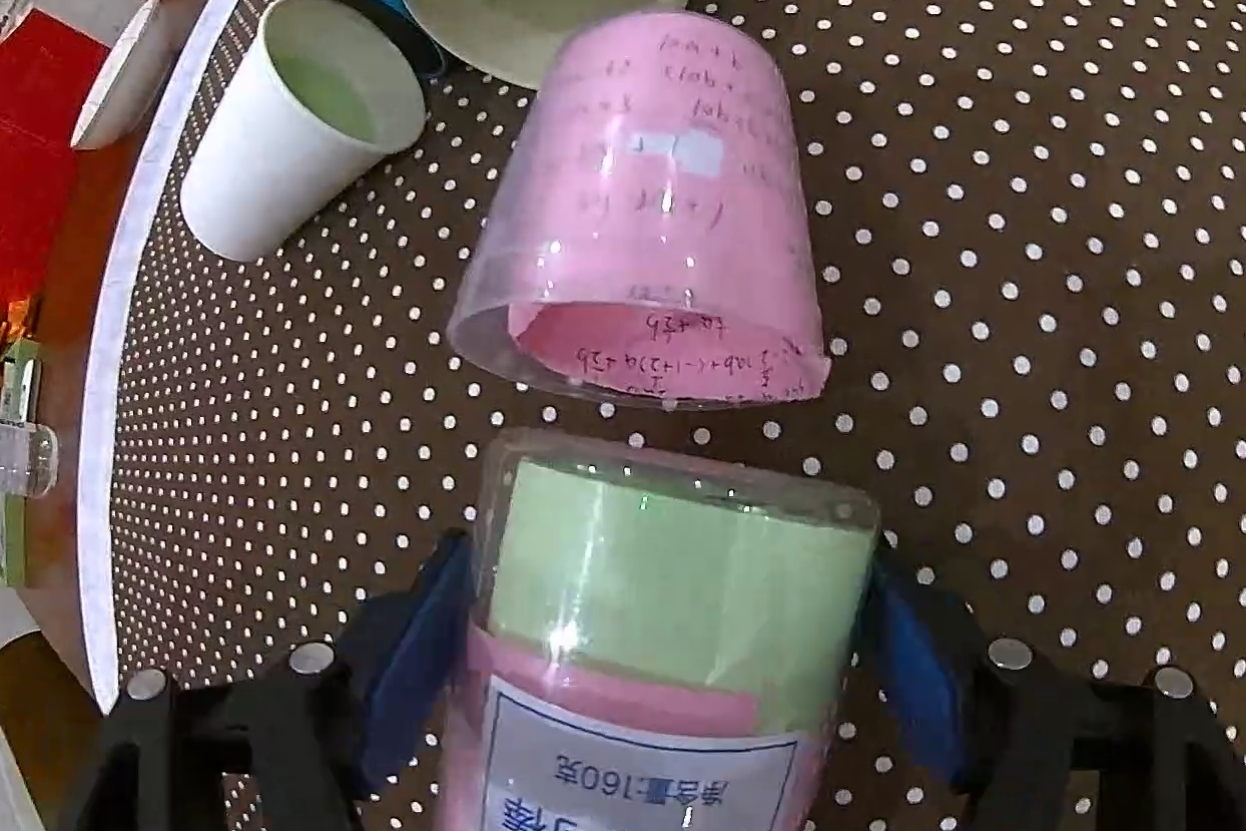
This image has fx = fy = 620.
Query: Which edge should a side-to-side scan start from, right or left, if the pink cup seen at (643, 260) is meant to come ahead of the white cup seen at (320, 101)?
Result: right
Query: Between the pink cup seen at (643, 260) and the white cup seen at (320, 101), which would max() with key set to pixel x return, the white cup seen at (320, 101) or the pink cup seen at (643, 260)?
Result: the pink cup
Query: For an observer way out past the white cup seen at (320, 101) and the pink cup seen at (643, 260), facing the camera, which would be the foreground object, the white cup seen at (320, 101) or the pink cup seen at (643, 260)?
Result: the white cup
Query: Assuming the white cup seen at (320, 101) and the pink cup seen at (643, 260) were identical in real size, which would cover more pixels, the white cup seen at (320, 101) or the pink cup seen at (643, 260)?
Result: the pink cup
